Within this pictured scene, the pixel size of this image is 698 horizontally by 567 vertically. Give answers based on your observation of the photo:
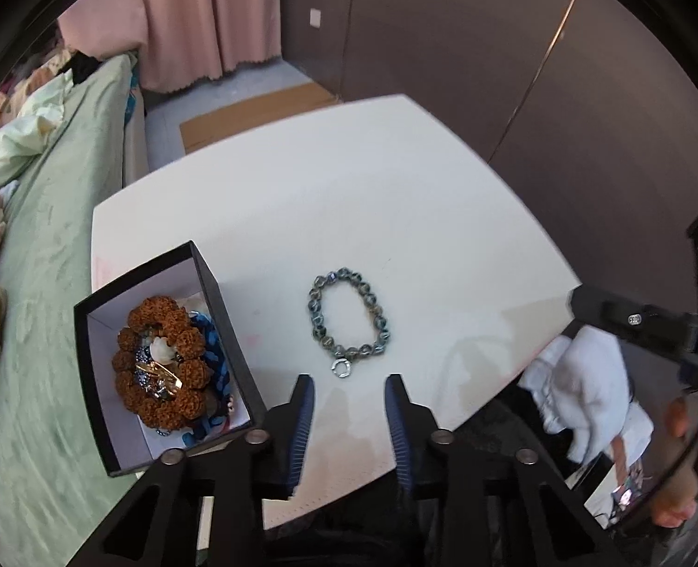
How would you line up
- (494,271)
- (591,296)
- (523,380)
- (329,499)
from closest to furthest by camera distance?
1. (591,296)
2. (329,499)
3. (494,271)
4. (523,380)

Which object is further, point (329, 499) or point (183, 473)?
point (329, 499)

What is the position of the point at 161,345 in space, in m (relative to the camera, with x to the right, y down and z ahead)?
(-0.124, 0.038, 0.156)

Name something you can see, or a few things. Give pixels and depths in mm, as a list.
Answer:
- white table (392, 195): 258 mm

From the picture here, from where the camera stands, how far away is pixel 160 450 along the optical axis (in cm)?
14.2

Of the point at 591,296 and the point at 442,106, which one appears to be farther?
the point at 442,106

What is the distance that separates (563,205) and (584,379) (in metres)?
0.37

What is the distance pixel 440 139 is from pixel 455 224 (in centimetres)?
13.5

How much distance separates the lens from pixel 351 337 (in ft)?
0.65

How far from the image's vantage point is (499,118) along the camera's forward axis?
53.2cm

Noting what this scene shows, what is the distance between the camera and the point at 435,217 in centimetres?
25.0

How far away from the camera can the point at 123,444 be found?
0.11 meters

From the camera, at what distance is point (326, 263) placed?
22.1 centimetres

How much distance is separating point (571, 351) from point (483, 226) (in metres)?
0.41

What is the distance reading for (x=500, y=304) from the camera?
0.22 meters

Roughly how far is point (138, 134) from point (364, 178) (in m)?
0.90

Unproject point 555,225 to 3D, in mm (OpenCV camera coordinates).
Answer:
(483, -148, 535)

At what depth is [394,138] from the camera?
0.30 metres
